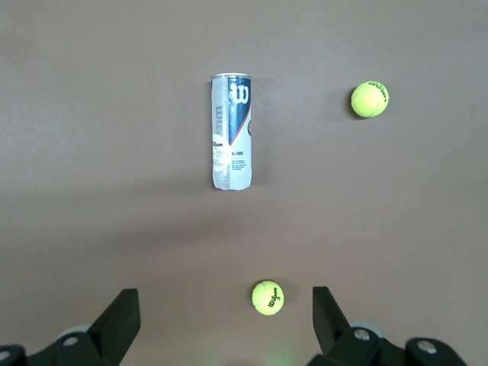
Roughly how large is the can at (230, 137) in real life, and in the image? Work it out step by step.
True size ≈ 20.5 cm
Edges: (230, 73), (231, 190)
Size in the image = √((231 − 230)² + (190 − 73)²) = 117 px
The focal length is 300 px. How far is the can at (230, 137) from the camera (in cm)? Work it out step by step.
Distance = focal length × true size / size in the image = 300 × 20.5 / 117 = 52.6 cm
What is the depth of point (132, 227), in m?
0.630
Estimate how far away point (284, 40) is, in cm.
56.3
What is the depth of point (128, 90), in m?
0.577
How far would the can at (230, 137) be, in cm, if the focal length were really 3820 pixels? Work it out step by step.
Distance = focal length × true size / size in the image = 3820 × 20.5 / 117 = 669.3 cm
